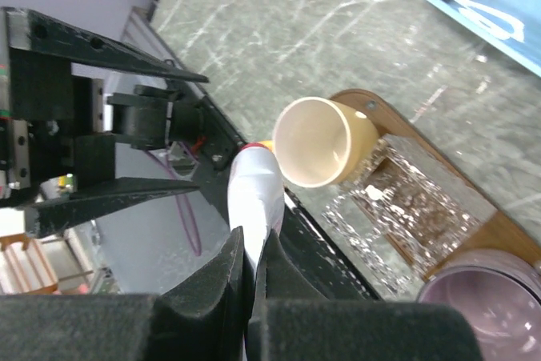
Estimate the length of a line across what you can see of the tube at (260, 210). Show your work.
Actual span ≈ 2.6 cm
Edges: (228, 210), (283, 210)
Span in pixels = 283 - 228 = 55 px
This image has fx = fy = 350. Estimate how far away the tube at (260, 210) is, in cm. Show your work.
Distance from the camera = focal length × actual span / span in pixels = 350 × 2.6 / 55 = 16.5 cm
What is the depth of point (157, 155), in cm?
65.7
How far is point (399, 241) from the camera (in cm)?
29.0
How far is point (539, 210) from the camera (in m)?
0.314
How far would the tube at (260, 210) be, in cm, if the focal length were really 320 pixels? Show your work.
Distance from the camera = focal length × actual span / span in pixels = 320 × 2.6 / 55 = 15.1 cm
